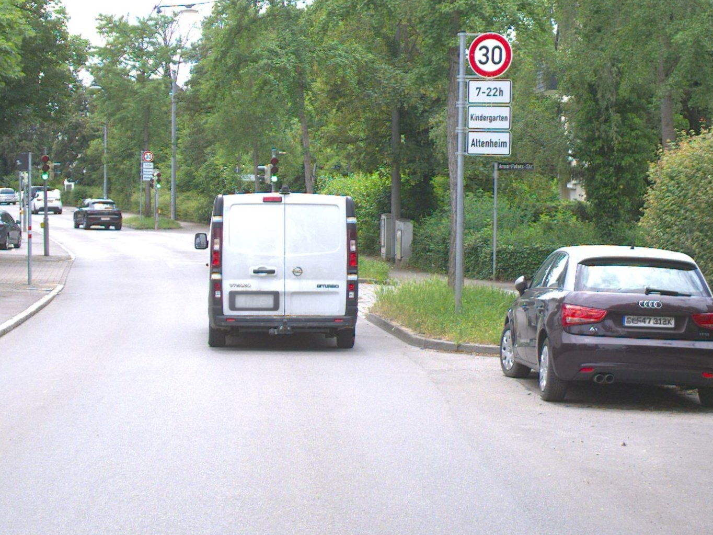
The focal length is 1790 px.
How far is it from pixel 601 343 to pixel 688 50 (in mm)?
18018

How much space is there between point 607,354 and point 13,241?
4701 cm

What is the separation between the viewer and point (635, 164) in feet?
142

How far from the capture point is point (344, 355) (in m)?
21.0

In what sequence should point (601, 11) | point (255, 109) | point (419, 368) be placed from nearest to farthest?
point (419, 368), point (601, 11), point (255, 109)

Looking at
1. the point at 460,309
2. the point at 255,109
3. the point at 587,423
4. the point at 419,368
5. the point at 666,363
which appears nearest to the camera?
the point at 587,423

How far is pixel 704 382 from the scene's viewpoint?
1573 centimetres

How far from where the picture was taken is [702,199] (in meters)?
24.8

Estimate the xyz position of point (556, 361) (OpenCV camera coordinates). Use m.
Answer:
(1.83, 0.86, 16.45)

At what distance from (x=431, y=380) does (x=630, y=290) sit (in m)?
2.83

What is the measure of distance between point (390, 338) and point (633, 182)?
20145 mm

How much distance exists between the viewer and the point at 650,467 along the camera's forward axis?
1165cm

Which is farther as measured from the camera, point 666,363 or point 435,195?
point 435,195

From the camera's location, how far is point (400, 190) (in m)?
57.5

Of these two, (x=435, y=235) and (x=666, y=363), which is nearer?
(x=666, y=363)

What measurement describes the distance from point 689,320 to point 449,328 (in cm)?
760

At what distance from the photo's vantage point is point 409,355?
21.6m

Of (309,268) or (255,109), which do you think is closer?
(309,268)

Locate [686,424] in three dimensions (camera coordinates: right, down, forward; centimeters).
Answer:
(268, 127, 1459)

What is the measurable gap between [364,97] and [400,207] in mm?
3937

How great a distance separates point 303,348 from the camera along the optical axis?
73.5 ft

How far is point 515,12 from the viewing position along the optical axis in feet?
89.2

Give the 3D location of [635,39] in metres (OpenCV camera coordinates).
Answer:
(5.44, -4.41, 34.90)
